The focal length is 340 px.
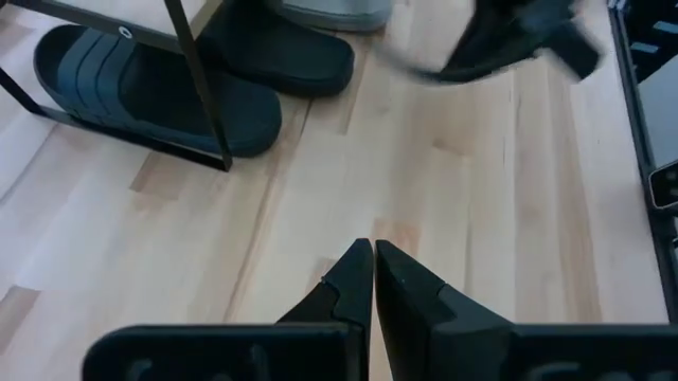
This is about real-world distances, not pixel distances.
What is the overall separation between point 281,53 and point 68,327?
0.333 meters

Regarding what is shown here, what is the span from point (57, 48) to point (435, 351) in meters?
0.445

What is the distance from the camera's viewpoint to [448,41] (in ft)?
1.735

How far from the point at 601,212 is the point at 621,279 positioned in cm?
8.3

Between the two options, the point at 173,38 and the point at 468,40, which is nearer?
the point at 173,38

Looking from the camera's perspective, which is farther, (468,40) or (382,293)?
(468,40)

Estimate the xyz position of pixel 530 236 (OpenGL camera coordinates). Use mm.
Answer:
(216, -49, -391)

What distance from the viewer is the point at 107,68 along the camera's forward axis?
0.996 feet

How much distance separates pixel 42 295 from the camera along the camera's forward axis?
28.9 cm

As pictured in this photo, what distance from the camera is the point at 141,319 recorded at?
0.292 m

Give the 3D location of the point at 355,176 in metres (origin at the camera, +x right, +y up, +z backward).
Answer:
(0.015, 0.020, -0.387)

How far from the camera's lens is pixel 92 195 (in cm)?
33.2

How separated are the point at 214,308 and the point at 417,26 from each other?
0.487 meters

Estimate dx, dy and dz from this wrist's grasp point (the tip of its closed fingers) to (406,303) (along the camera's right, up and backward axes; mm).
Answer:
(3, -3, 41)

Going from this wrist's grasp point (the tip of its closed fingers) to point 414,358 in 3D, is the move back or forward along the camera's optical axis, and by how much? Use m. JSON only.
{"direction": "back", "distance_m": 0.044}

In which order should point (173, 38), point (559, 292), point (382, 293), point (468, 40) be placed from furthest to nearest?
point (559, 292)
point (468, 40)
point (173, 38)
point (382, 293)

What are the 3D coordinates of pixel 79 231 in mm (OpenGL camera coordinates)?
(-244, -35, -316)

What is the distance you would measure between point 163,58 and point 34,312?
0.254 metres

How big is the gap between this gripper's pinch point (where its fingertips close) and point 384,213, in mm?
266

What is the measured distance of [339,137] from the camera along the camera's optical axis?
1.334ft

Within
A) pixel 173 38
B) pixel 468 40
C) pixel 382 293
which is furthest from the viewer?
pixel 468 40

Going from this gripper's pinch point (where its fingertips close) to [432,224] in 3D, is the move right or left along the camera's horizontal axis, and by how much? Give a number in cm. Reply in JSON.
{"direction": "right", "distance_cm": 9.0}

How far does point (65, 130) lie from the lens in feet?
1.178

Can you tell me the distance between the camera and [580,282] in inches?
14.79

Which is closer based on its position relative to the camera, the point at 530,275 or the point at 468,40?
the point at 468,40

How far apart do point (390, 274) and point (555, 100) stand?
1.761ft

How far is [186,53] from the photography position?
0.753 feet
